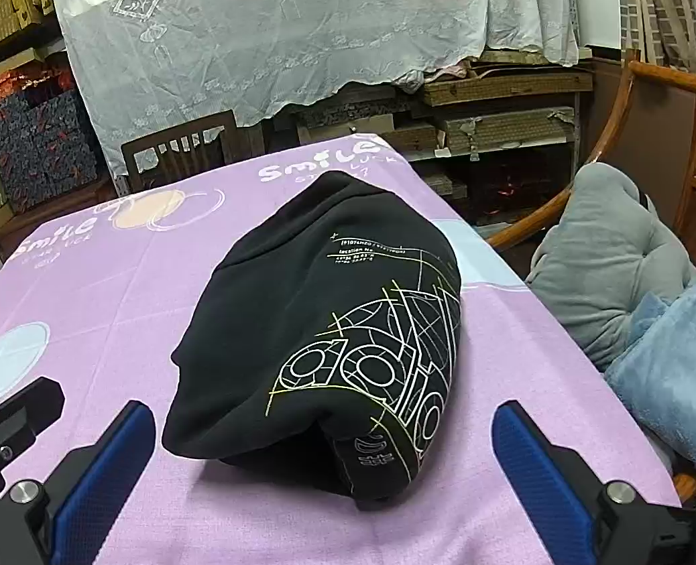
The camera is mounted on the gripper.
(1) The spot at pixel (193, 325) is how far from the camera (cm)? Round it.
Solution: Its depth is about 29 centimetres.
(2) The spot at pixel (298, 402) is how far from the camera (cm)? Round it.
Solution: Its depth is about 18 centimetres.
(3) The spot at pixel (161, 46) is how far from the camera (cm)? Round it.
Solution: Its depth is about 109 centimetres.
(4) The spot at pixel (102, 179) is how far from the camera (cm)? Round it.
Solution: Its depth is about 140 centimetres.
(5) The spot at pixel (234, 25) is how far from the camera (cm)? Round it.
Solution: Its depth is about 111 centimetres.
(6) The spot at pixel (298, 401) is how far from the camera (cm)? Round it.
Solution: Its depth is about 18 centimetres.
